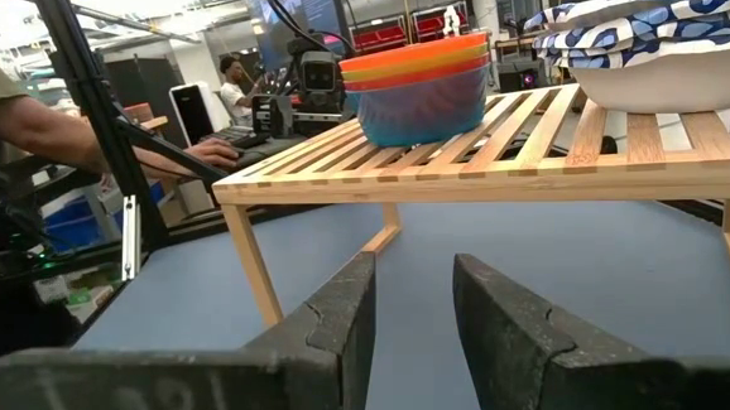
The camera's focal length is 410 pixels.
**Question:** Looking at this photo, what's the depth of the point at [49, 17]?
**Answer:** about 62.0 cm

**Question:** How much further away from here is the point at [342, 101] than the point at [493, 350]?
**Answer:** about 56.8 cm

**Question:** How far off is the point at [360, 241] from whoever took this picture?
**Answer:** about 60.5 cm

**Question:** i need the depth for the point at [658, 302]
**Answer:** about 32.8 cm

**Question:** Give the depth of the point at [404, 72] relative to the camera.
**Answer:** about 29.3 cm

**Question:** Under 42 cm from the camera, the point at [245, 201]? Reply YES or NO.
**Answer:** YES

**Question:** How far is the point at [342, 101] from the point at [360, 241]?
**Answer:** about 22.2 cm

